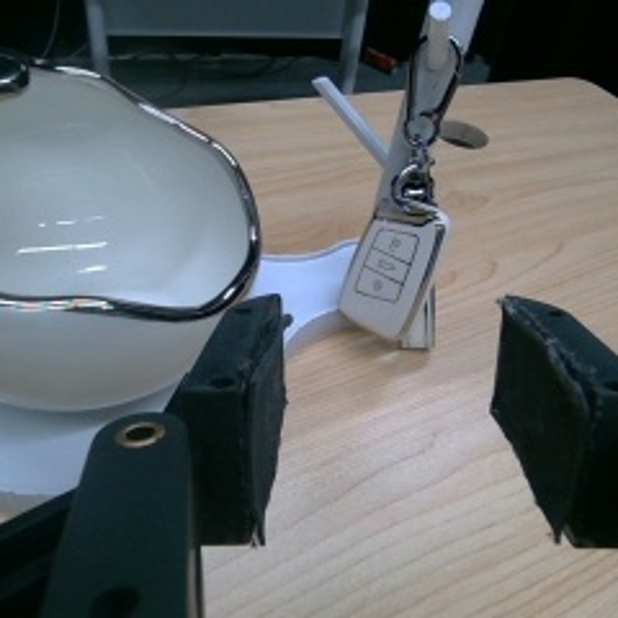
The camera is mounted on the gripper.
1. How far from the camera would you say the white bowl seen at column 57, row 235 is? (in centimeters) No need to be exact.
~25 cm
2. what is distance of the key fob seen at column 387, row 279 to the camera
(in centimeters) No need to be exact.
~26 cm
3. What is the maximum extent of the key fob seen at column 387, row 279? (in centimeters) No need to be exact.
~6 cm
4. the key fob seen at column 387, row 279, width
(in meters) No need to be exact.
~0.04 m
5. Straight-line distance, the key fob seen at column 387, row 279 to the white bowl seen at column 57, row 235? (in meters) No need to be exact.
~0.15 m
